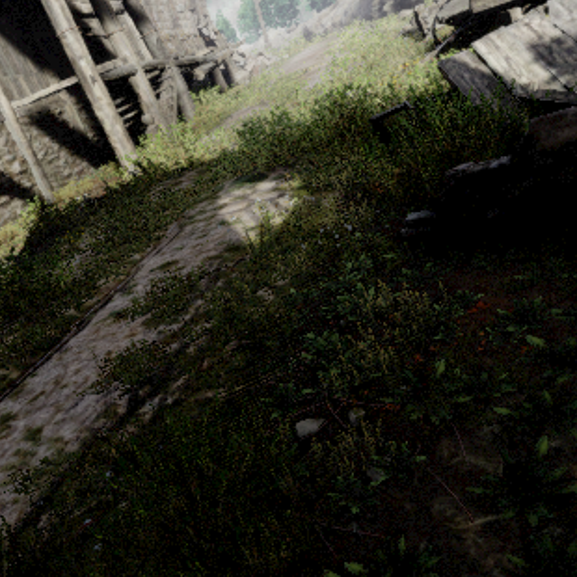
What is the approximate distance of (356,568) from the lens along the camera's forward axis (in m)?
2.36

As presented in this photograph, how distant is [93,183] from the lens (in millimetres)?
12972

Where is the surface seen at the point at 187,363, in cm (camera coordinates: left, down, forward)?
(70, 49, 393)

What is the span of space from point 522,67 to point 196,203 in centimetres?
407

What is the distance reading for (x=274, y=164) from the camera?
821 cm

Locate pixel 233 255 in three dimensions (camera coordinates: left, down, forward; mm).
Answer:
(553, -322, 5614)

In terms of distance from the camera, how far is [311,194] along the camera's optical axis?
674cm

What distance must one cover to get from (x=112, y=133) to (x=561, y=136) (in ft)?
31.2

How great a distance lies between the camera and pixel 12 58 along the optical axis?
1252 cm

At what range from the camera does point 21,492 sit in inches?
123

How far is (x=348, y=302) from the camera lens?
4324 mm

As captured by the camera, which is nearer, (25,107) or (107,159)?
(25,107)

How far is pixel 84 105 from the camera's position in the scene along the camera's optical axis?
15.0m

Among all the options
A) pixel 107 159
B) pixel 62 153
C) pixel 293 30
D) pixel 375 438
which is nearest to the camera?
pixel 375 438

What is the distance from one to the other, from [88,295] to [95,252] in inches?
58.7

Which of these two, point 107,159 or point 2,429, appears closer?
point 2,429

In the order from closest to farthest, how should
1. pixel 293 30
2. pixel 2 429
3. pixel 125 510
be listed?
pixel 125 510
pixel 2 429
pixel 293 30

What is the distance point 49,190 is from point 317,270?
9.25 metres

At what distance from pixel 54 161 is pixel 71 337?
9256mm

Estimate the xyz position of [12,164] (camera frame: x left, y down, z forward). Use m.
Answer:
(5.74, -2.58, 11.45)

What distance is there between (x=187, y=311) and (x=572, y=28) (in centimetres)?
494

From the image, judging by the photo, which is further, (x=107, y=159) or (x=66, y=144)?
(x=107, y=159)

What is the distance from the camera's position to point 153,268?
607cm
